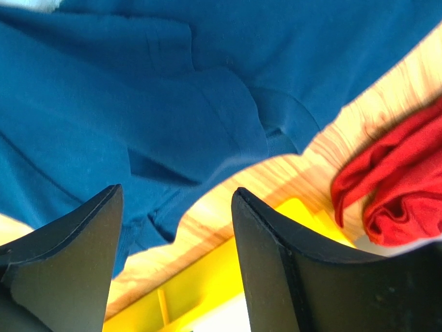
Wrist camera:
[INFO] the red t-shirt at column 424, row 179 lateral side relative to the gripper: right
[INFO] the red t-shirt at column 424, row 179 along-axis offset from the gripper tips: 7.1 cm
[INFO] the navy cloth at column 52, row 91 observed depth: 16.6 cm
[INFO] the navy cloth at column 52, row 91 left/right of gripper: left
